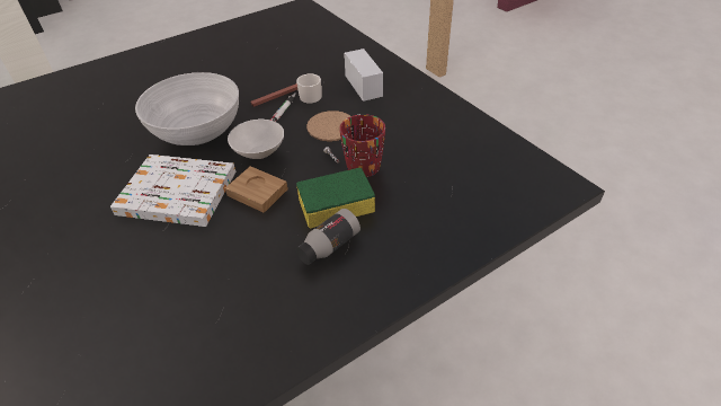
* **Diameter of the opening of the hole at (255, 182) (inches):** 1.3 inches
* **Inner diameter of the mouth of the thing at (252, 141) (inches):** 3.8 inches
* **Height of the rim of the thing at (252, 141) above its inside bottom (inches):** 1.5 inches
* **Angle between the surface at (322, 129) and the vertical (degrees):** 90 degrees
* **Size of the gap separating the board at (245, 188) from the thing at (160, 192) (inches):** 0.3 inches
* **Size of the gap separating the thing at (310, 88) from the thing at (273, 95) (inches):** 0.7 inches
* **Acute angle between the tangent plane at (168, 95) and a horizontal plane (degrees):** 67 degrees
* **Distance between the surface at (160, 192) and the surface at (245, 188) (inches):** 5.4 inches
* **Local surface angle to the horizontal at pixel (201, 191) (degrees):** 0 degrees
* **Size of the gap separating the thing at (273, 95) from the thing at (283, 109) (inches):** 0.6 inches
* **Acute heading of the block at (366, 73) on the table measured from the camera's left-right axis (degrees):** 69 degrees
